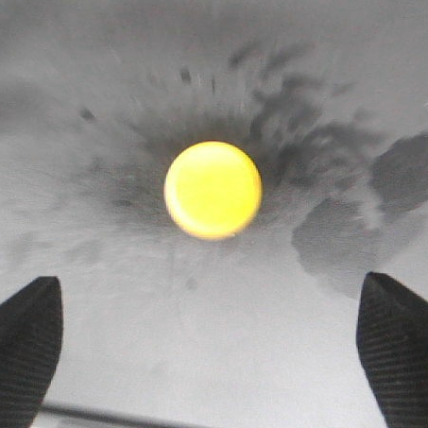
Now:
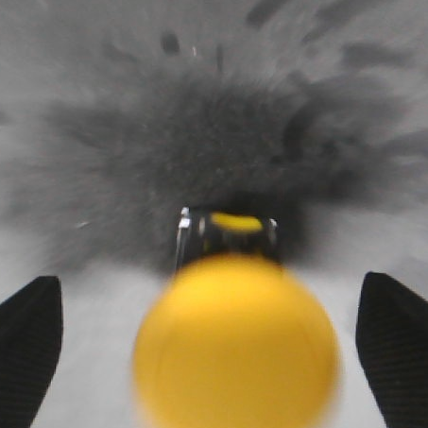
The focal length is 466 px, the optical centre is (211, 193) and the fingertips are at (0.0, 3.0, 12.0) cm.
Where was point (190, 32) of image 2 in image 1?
[196, 68]
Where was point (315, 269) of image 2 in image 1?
[268, 211]
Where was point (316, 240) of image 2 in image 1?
[269, 194]
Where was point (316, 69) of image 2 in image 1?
[267, 88]
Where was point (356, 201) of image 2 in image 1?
[293, 167]
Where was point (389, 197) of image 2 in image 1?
[313, 163]
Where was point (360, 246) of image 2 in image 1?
[296, 195]
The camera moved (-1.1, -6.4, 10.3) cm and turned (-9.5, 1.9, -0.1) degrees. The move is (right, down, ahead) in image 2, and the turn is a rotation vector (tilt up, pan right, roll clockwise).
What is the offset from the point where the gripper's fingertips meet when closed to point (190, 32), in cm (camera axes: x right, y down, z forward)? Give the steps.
Same point in image 1: (196, 68)
Lens distortion: small
Corrected for the turn = (196, 68) rotated by (9.5, -1.9, 0.1) degrees = (179, -20)
Disparity in y = -20 - 32 = -52 px
Pixels from centre = -20 - 193 = -213 px
Depth = (focal length * move down - pixels from centre * move ahead) / disparity = (466 * (-6.4) - (-213) * 10.3) / (-52) = (-2982.4 - (-2193.9)) / (-52) = -788.5 / (-52) = 15.2 cm
Right of the camera = (x - centre x) * depth / focal length = (190 - 211) * 15.2 / 466 = -0.7 cm
Down from the camera = (y - centre y) * depth / focal length = (32 - 193) * 15.2 / 466 = -5.3 cm
From the fingertips = (right, down, depth) - fingertips = (-0.7, -5.3, 15.2) - (0.0, 3.0, 12.0) = (-0.7, -8.3, 3.2) cm
If I closed now, would that point be between the fingertips? no
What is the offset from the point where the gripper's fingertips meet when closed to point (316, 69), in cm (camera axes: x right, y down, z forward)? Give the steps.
Same point in image 1: (267, 88)
Lens distortion: small
Corrected for the turn = (267, 88) rotated by (9.5, -1.9, 0.1) degrees = (254, 3)
Disparity in y = 3 - 69 = -66 px
Pixels from centre = 3 - 193 = -190 px
Depth = (focal length * move down - pixels from centre * move ahead) / disparity = (466 * (-6.4) - (-190) * 10.3) / (-66) = (-2982.4 - (-1957)) / (-66) = -1025.4 / (-66) = 15.5 cm
Right of the camera = (x - centre x) * depth / focal length = (316 - 211) * 15.5 / 466 = 3.5 cm
Down from the camera = (y - centre y) * depth / focal length = (69 - 193) * 15.5 / 466 = -4.1 cm
From the fingertips = (right, down, depth) - fingertips = (3.5, -4.1, 15.5) - (0.0, 3.0, 12.0) = (3.5, -7.1, 3.5) cm
If I closed now, would that point be between the fingertips? no
